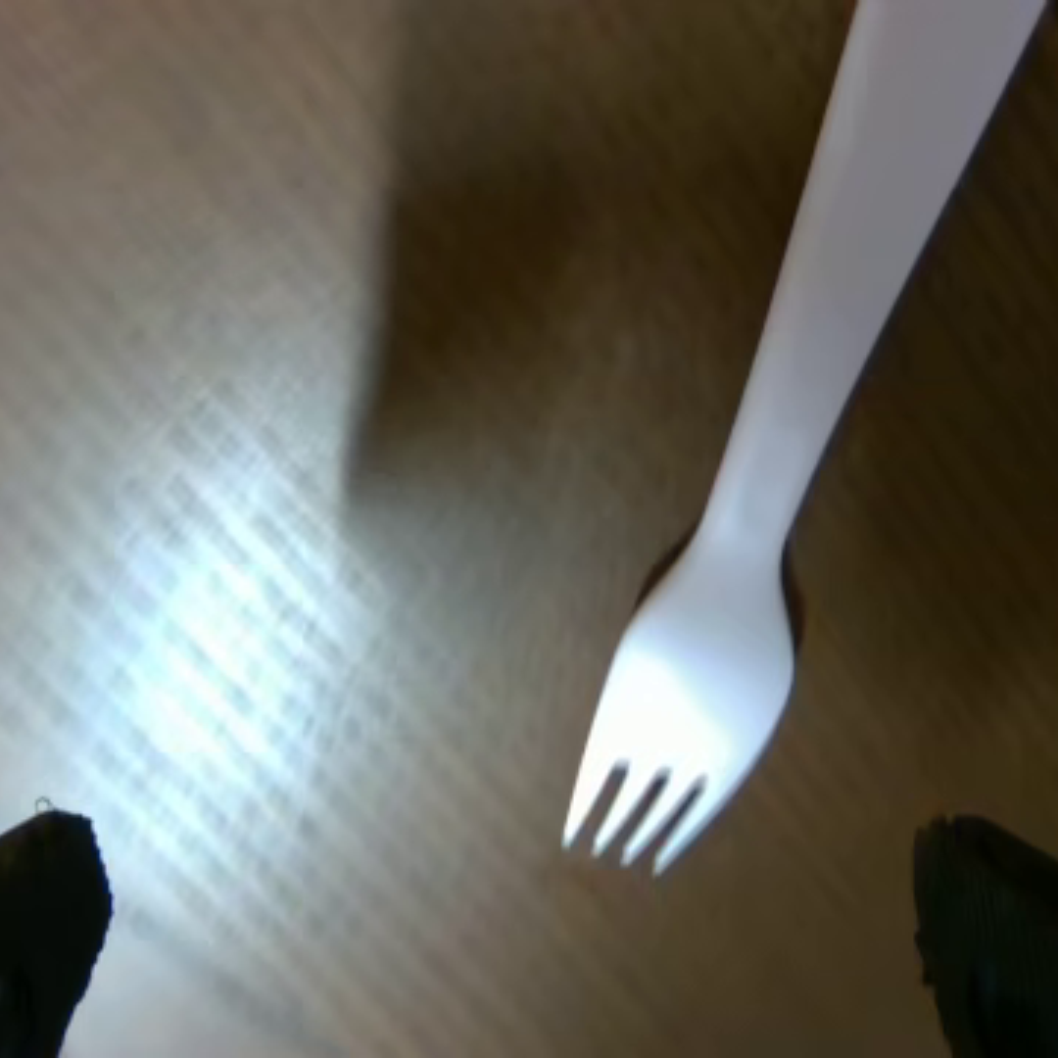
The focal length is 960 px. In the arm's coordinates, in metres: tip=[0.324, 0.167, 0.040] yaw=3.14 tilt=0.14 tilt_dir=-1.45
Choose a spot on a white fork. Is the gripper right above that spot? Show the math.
White fork: at (697, 689)
Going straight down, the gripper lands at: (500, 646)
Offset right in the image ≈ 0.028 m
Offset up in the image ≈ -0.003 m
Image right, in the arm's axes = (cos(yaw), sin(yaw)) = (cos(3.14), sin(3.14)) = (-1.000, 0.002)
Image up, in the arm's axes = (-sin(yaw), cos(yaw)) = (-0.002, -1.000)
Move = offset right × image right + offset up × image up = 0.028 × (-1.000, 0.002) + (-0.003) × (-0.002, -1.000) = (-0.028, 0.003) m
New position = tip + move = (0.324, 0.167) + (-0.028, 0.003) = (0.296, 0.170) m
Distance to move = √((-0.028)² + 0.003²) = 0.028 m
Lined up (within 0.02 m)? 0.028 ≥ 0.02, so no
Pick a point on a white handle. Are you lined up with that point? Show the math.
White handle: at (933, 48)
Going straight down, the gripper lands at: (500, 646)
Offset right in the image ≈ 0.052 m
Offset up in the image ≈ 0.082 m
Image right, in the arm's axes = (cos(yaw), sin(yaw)) = (cos(3.14), sin(3.14)) = (-1.000, 0.002)
Image up, in the arm's axes = (-sin(yaw), cos(yaw)) = (-0.002, -1.000)
Move = offset right × image right + offset up × image up = 0.052 × (-1.000, 0.002) + 0.082 × (-0.002, -1.000) = (-0.052, -0.082) m
New position = tip + move = (0.324, 0.167) + (-0.052, -0.082) = (0.272, 0.085) m
Distance to move = √((-0.052)² + (-0.082)²) = 0.097 m
Lined up (within 0.02 m)? 0.097 ≥ 0.02, so no
